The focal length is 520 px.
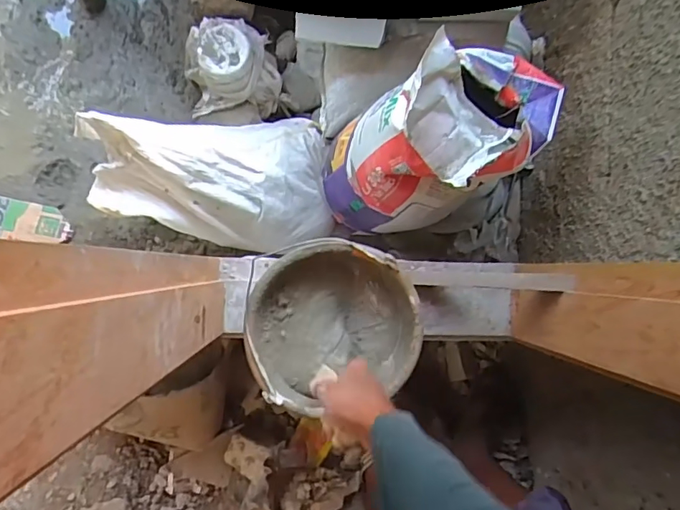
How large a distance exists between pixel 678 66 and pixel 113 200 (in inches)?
38.86

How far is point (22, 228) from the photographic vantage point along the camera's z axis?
1245 millimetres

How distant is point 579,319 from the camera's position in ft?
2.155

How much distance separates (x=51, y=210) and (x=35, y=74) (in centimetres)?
35.6

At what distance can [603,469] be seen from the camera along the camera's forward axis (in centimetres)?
91.5

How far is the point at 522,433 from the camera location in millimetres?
1199

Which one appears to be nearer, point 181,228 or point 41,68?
point 181,228

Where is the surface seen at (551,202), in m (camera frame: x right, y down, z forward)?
(0.464, -0.116, 1.140)

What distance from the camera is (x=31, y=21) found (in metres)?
1.345

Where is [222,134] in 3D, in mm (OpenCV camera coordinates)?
(-245, -251, 1078)

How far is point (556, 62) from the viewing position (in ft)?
3.724

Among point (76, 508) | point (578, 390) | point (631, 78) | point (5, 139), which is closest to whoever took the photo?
point (631, 78)

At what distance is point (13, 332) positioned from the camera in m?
0.256

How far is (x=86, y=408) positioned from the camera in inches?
13.34

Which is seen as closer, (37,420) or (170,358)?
(37,420)

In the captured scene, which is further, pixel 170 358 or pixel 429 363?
pixel 429 363

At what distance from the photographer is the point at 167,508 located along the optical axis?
1.177m

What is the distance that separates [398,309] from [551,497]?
35.5 centimetres

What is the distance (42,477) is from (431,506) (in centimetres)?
108.6

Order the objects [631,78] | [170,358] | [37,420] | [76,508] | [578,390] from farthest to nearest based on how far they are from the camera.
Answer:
[76,508], [578,390], [631,78], [170,358], [37,420]

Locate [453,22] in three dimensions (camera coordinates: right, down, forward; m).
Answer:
(0.236, -0.484, 1.080)

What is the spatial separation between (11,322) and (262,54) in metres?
1.089

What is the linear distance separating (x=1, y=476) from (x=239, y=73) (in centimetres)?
108.0
